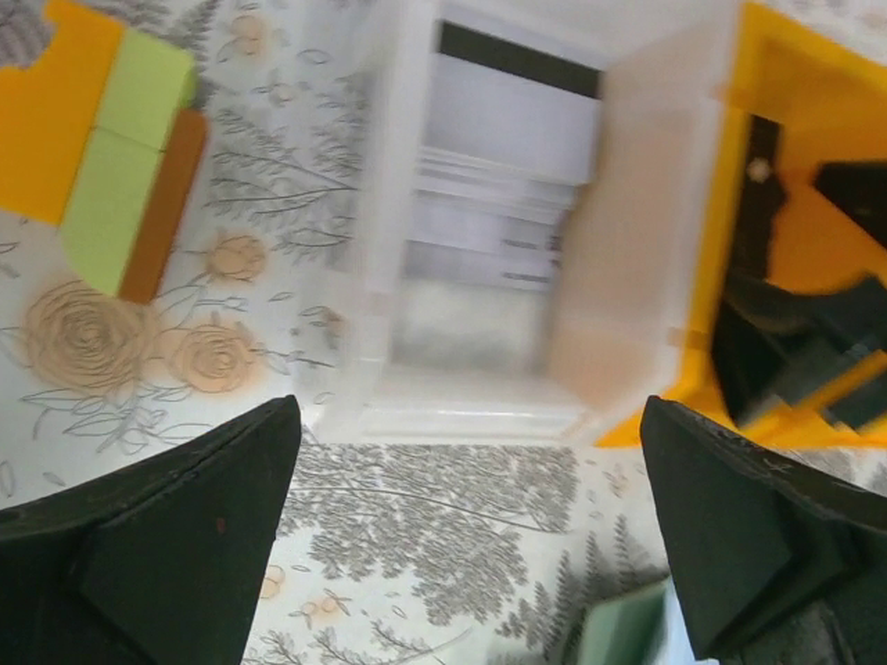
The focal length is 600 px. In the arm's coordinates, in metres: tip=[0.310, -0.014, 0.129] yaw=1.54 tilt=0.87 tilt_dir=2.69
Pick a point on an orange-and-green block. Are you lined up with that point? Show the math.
Orange-and-green block: at (74, 142)
Spot straight below the gripper: (375, 365)
Gap right in the picture ~ -0.093 m
Gap up in the picture ~ 0.074 m
Picture right, in the arm's axes = (cos(yaw), sin(yaw)) = (cos(1.54), sin(1.54)) = (0.031, 1.000)
Picture up, in the arm's axes = (-sin(yaw), cos(yaw)) = (-1.000, 0.031)
Move = gap right * picture right + gap up * picture up = -0.093 * (0.031, 1.000) + 0.074 * (-1.000, 0.031) = (-0.077, -0.091) m
Target = tip + move = (0.310, -0.014) + (-0.077, -0.091) = (0.233, -0.105) m
Length of the move = sqrt((-0.077)**2 + (-0.091)**2) = 0.119 m
Lined up (within 0.02 m)? 0.119 >= 0.02, so no
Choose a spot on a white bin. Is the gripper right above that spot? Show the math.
White bin: at (657, 42)
Spot straight below the gripper: (375, 365)
Gap right in the picture ~ 0.108 m
Gap up in the picture ~ 0.127 m
Picture right, in the arm's axes = (cos(yaw), sin(yaw)) = (cos(1.54), sin(1.54)) = (0.031, 1.000)
Picture up, in the arm's axes = (-sin(yaw), cos(yaw)) = (-1.000, 0.031)
Move = gap right * picture right + gap up * picture up = 0.108 * (0.031, 1.000) + 0.127 * (-1.000, 0.031) = (-0.124, 0.112) m
Target = tip + move = (0.310, -0.014) + (-0.124, 0.112) = (0.186, 0.098) m
Length of the move = sqrt((-0.124)**2 + 0.112**2) = 0.167 m
Lined up (within 0.02 m)? 0.167 >= 0.02, so no
